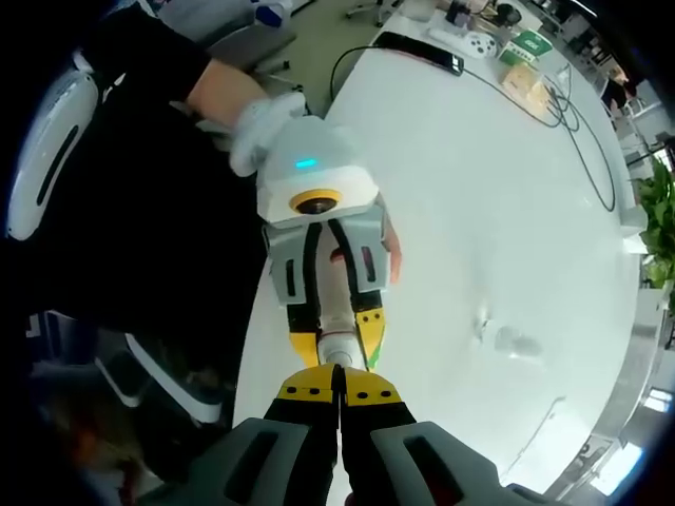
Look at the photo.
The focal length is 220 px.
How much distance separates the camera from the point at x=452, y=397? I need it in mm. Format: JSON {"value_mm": 233}
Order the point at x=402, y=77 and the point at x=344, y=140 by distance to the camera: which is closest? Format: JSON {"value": "point at x=344, y=140"}
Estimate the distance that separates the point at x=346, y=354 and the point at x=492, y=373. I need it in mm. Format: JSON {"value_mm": 246}
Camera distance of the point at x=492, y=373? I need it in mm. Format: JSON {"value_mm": 237}
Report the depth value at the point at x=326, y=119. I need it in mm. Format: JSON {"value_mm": 245}
